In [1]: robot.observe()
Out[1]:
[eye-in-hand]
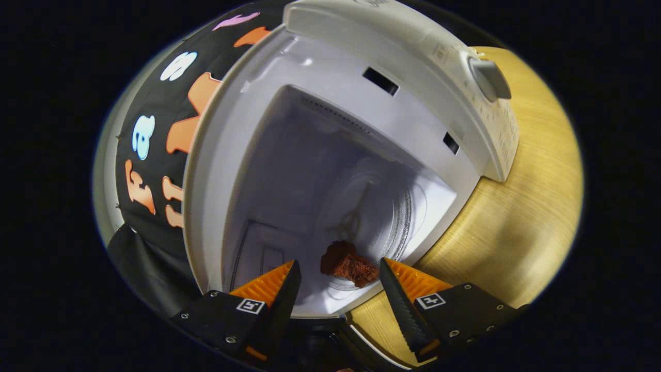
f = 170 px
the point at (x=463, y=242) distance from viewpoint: 128 millimeters
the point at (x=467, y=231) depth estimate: 129 millimeters
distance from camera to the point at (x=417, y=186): 164 millimeters
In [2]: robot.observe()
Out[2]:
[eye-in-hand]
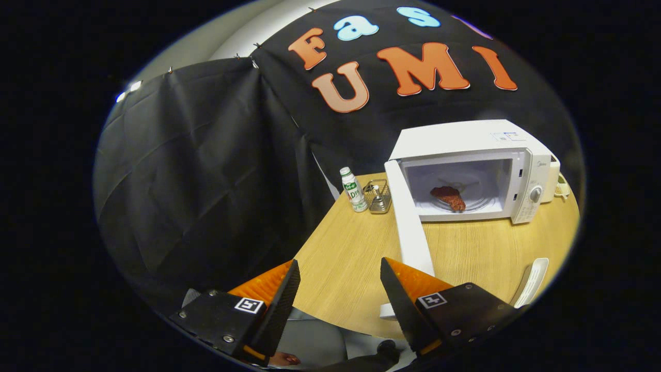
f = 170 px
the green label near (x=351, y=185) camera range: 605 millimeters
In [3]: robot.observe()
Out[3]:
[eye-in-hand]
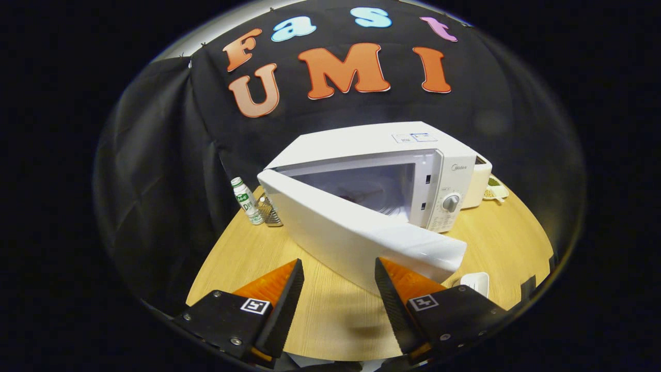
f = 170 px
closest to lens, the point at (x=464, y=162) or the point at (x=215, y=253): The point at (x=464, y=162)
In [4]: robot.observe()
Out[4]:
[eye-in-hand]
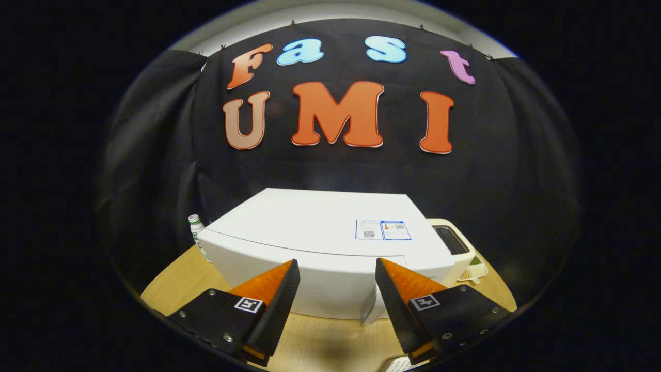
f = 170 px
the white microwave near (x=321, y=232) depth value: 241 millimeters
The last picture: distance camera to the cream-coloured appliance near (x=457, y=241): 318 millimeters
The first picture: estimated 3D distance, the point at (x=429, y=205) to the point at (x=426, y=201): 6 millimeters
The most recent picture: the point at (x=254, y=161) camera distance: 695 millimeters
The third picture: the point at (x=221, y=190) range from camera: 883 millimeters
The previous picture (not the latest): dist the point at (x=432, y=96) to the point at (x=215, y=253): 1120 millimeters
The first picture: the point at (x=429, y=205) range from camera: 147 millimeters
